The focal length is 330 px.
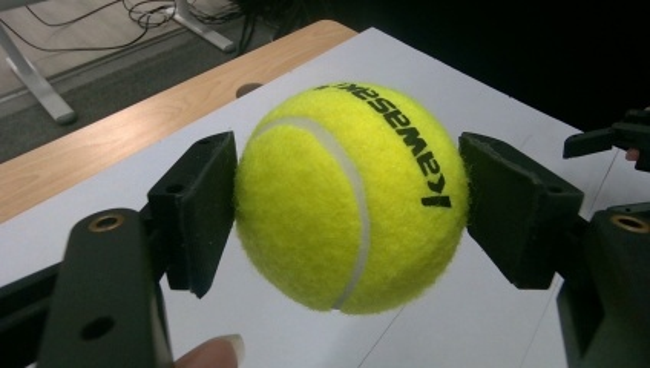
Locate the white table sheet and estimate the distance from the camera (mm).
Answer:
(477, 322), 271 mm

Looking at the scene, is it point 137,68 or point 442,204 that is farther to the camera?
point 137,68

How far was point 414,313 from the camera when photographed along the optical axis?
0.271 m

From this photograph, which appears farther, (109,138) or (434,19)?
(434,19)

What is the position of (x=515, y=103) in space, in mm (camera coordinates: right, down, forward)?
(272, -116, 472)

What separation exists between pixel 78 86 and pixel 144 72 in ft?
0.895

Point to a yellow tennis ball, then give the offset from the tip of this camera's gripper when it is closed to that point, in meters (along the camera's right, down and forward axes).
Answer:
[350,198], offset (0.000, 0.007, -0.045)

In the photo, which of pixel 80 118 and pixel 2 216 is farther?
pixel 80 118

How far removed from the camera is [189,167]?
0.081 meters

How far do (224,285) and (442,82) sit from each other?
1.341 feet

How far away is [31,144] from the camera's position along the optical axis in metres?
1.218

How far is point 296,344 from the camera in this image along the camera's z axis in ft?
0.811

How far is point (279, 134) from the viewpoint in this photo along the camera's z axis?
7.1 centimetres

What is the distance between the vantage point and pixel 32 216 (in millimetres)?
292

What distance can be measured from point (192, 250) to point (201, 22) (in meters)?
2.078

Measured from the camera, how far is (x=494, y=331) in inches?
10.56

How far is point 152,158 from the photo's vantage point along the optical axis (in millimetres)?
345

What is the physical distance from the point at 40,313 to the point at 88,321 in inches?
0.99

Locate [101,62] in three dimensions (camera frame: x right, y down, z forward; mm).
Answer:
(-1061, -582, 1569)
